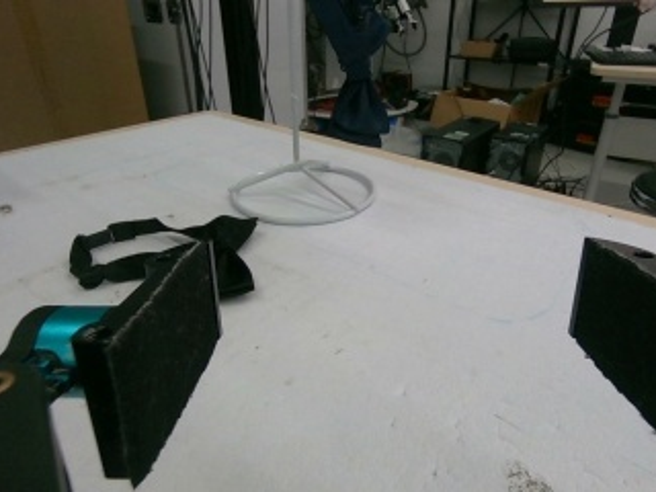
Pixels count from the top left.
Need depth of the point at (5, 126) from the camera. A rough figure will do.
168 cm

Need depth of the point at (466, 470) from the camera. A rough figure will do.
18 cm

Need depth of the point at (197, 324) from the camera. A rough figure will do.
9 cm

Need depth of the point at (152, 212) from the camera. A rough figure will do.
40 cm

